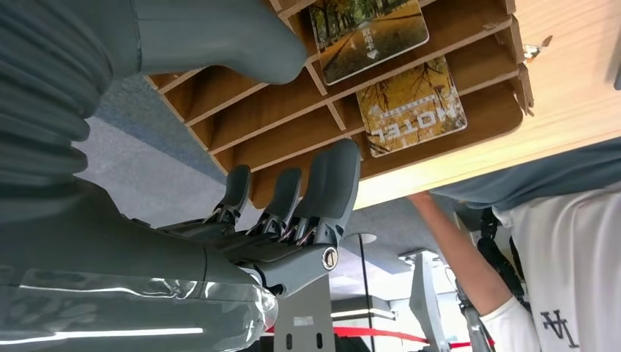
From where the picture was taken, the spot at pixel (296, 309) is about 1.32 meters away.
